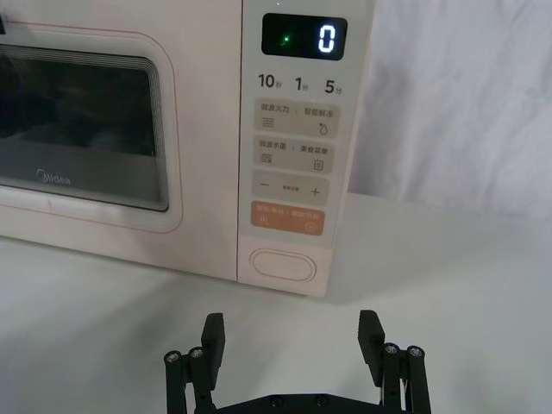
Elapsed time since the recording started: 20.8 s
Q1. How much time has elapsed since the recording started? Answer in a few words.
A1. 20.8 seconds

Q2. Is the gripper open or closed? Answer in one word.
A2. Open

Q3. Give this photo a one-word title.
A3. Kitchenware

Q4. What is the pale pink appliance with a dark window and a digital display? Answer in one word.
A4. Microwave

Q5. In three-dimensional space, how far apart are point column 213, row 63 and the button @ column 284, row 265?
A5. Looks like 7 inches.

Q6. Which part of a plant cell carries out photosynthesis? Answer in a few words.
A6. The chloroplast

